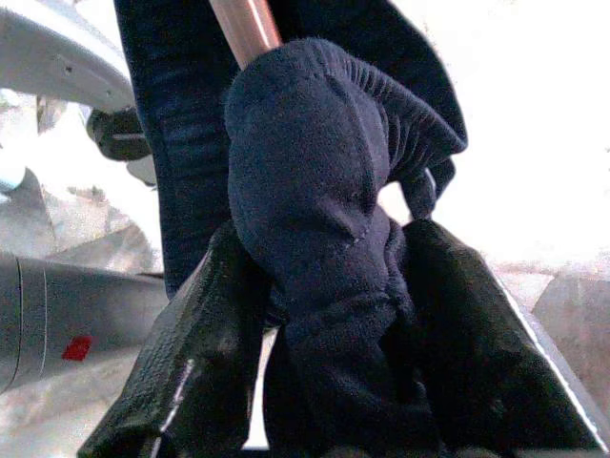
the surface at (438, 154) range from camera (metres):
0.108
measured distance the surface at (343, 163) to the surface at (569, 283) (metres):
0.834
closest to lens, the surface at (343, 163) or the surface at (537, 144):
surface at (343, 163)
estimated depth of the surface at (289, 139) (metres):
0.067
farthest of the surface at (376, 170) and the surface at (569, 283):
surface at (569, 283)
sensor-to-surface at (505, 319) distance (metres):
0.060
